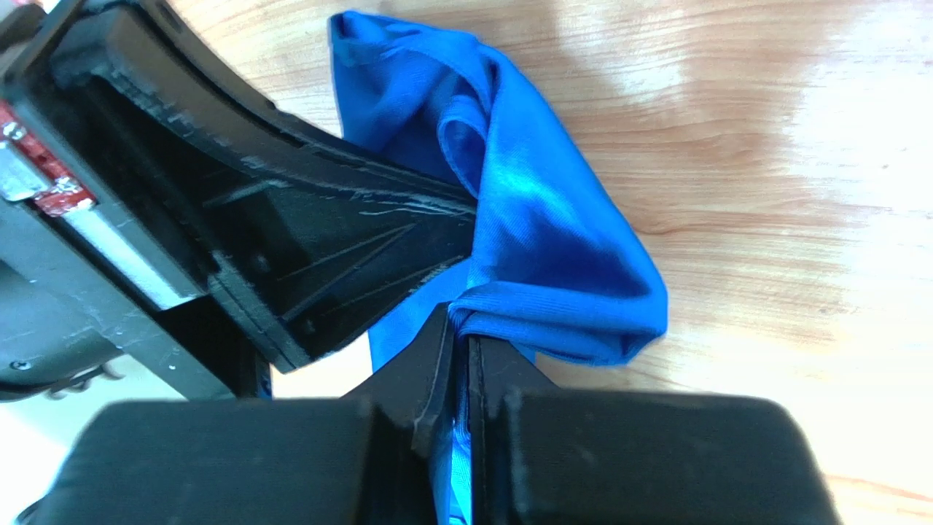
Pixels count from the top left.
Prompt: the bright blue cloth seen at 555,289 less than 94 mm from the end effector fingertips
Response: yes

